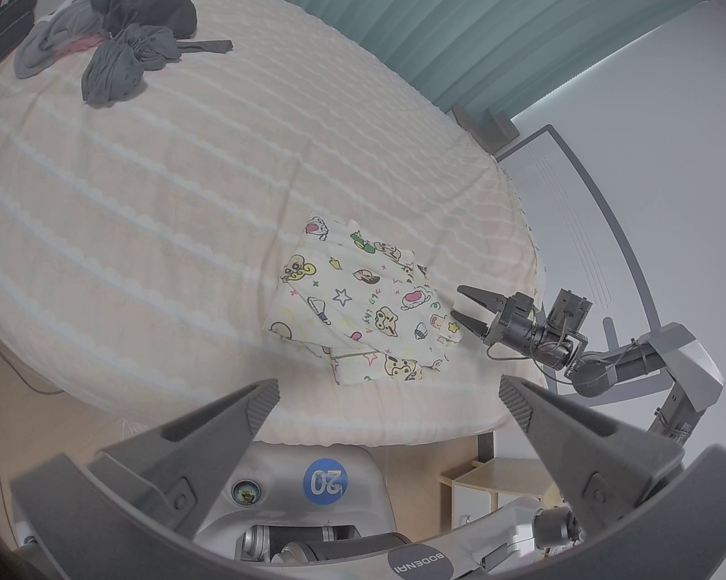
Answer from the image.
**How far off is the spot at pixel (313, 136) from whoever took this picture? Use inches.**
16.7 inches

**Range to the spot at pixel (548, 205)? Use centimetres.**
90.1 centimetres

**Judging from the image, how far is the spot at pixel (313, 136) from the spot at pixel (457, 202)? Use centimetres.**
48.3 centimetres

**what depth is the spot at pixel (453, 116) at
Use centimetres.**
128.7 centimetres

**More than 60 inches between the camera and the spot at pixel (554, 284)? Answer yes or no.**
No

